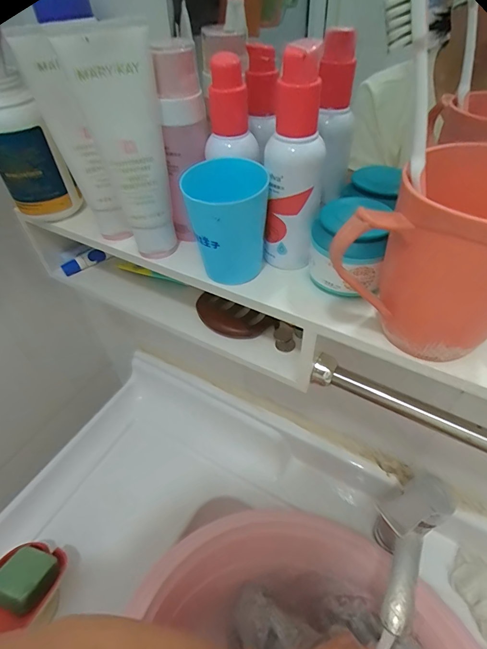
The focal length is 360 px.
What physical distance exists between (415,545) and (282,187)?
40.2 centimetres

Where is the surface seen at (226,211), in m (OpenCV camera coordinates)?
(-0.012, -0.077, 0.247)

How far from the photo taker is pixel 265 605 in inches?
18.44

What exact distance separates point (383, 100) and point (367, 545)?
0.680 m

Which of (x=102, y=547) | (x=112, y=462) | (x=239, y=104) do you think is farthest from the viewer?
(x=112, y=462)

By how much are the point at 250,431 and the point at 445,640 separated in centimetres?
34.6

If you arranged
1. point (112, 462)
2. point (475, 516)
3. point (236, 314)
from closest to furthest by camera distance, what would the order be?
point (236, 314), point (475, 516), point (112, 462)

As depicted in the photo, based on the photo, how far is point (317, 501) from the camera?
57.7cm

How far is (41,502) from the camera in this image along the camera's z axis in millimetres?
577

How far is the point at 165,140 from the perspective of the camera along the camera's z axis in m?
0.283

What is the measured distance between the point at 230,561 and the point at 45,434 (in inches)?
18.98

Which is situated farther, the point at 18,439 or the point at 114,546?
the point at 18,439

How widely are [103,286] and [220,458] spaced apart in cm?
34.8

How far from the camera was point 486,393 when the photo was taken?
0.233 m

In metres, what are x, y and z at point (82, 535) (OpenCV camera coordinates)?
(-0.246, 0.324, 0.557)

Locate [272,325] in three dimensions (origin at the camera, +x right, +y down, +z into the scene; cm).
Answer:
(3.1, 0.1, 38.7)

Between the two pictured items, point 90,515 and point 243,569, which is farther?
point 90,515

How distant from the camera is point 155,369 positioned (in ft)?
2.216

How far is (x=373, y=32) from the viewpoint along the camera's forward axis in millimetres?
1559

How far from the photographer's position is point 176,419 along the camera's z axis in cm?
66.3

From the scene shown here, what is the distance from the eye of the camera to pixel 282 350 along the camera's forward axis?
361mm

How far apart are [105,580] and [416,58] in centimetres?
65.9

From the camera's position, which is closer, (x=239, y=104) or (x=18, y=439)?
(x=239, y=104)
